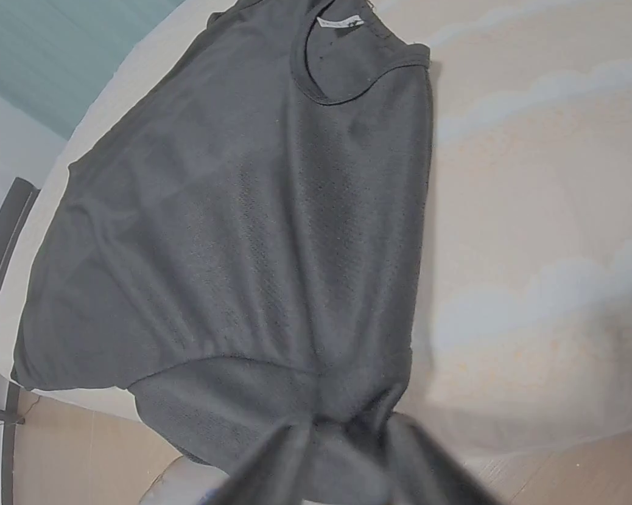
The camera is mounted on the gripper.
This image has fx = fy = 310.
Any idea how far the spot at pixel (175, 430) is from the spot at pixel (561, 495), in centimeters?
Best guess: 50.4 cm.

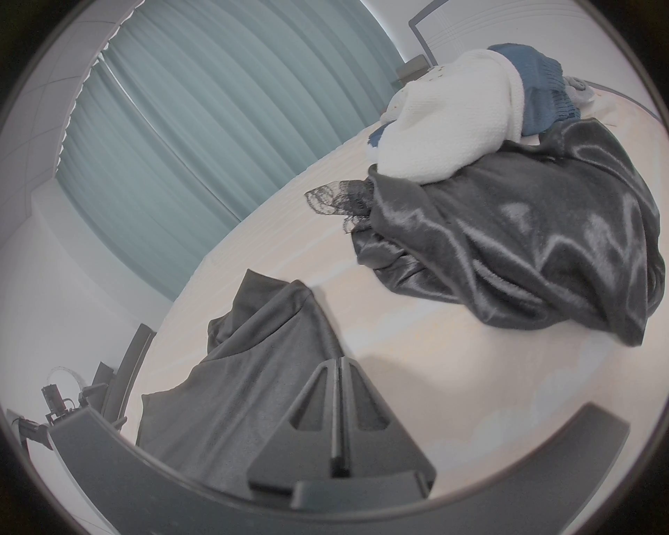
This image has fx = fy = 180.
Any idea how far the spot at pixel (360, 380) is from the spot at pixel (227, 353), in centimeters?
Best guess: 15.2 cm.

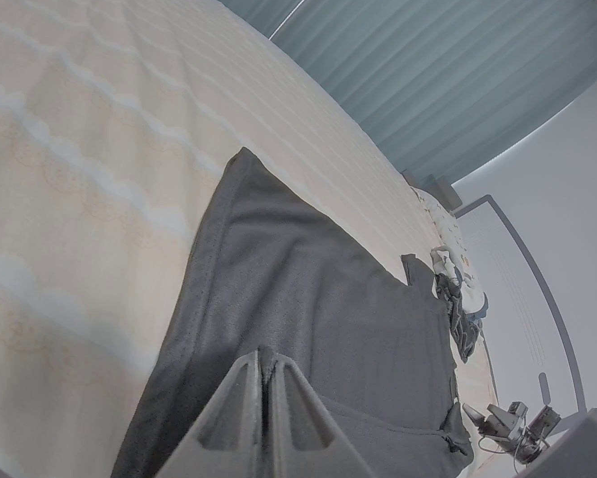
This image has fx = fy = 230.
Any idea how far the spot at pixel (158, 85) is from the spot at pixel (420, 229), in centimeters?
Best guess: 95.6 cm.

